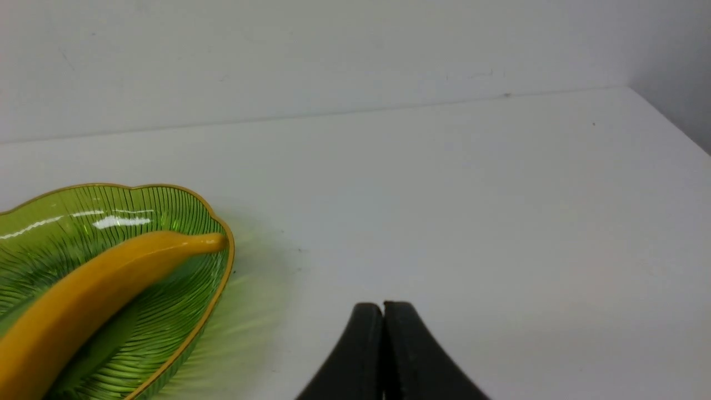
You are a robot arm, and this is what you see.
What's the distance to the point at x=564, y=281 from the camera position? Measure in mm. 341 mm
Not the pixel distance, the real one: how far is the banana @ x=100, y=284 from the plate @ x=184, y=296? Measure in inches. 2.0 in
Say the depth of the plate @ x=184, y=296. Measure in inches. 13.5 in
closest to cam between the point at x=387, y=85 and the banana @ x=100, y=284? the banana @ x=100, y=284
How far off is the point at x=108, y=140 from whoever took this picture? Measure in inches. 21.7 in
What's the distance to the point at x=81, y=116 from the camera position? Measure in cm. 56.4 cm
